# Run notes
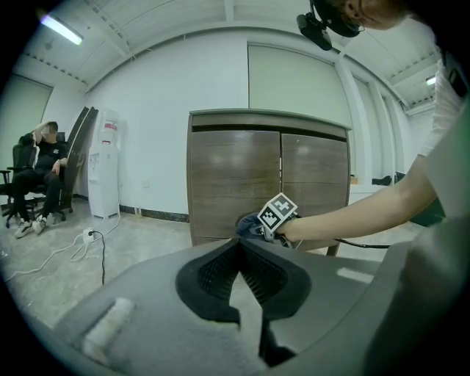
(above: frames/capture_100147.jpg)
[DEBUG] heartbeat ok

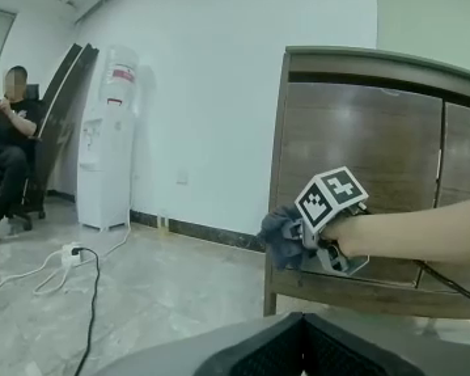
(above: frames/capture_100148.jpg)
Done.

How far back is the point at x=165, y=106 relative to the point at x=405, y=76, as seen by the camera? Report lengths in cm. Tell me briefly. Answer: By about 104.7 centimeters.
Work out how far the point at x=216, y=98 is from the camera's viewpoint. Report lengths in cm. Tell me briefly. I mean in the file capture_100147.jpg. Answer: Around 89.1 centimeters.
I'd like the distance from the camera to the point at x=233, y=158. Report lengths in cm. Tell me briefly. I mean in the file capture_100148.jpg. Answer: 110.7 centimeters, roughly.
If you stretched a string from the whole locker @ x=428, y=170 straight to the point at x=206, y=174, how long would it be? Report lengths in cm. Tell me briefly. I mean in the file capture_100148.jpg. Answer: About 106.8 centimeters, straight-line.
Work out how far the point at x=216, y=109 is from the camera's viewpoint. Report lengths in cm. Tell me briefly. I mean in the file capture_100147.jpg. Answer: The depth is 38.7 centimeters.
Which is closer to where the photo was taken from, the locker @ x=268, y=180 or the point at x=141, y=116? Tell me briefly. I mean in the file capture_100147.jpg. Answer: It's the locker @ x=268, y=180.
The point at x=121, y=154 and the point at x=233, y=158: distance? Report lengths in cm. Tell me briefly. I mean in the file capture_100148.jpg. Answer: It's about 82.8 centimeters.
